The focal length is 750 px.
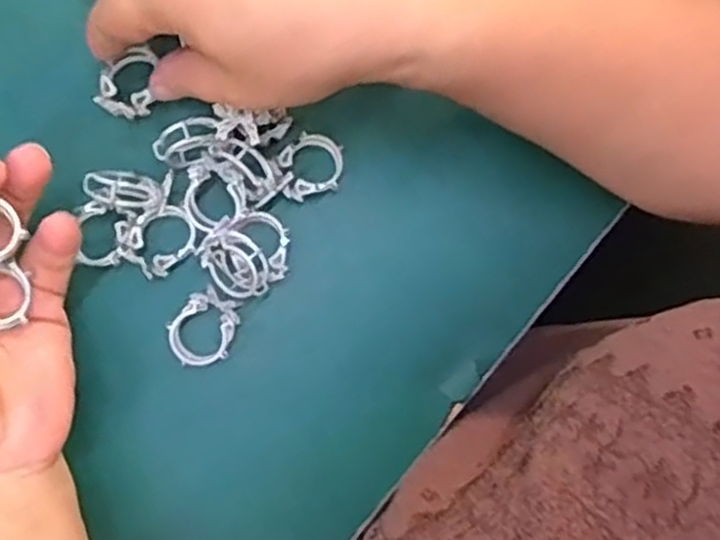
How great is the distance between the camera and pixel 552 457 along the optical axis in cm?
24.1

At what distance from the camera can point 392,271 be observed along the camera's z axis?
12.75 inches

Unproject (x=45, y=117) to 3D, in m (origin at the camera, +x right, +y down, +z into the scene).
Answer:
(-0.137, -0.066, 0.325)

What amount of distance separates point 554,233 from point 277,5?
157 millimetres

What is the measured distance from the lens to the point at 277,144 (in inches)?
12.50

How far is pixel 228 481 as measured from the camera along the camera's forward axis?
312 mm

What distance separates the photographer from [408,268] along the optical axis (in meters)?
0.325

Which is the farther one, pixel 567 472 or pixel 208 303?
pixel 208 303

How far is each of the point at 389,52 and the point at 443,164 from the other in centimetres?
9.0

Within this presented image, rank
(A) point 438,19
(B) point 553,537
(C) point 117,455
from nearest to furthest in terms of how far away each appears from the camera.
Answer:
1. (B) point 553,537
2. (A) point 438,19
3. (C) point 117,455

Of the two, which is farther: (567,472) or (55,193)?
(55,193)

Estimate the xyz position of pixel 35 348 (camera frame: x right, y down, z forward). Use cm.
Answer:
(-11.4, 2.8, 26.2)

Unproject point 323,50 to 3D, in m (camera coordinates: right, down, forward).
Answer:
(-0.012, -0.073, 0.247)

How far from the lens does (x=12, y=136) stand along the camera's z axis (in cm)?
32.2

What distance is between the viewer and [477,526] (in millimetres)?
242

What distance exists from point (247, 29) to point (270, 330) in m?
0.127

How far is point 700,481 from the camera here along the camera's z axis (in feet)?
0.688

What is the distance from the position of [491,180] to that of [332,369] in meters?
0.108

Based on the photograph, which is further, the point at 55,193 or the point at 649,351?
the point at 55,193

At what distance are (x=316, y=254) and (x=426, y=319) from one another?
5.5 cm

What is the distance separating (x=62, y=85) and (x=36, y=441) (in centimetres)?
16.1

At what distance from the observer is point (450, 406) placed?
0.319 meters

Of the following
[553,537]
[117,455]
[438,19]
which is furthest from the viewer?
[117,455]
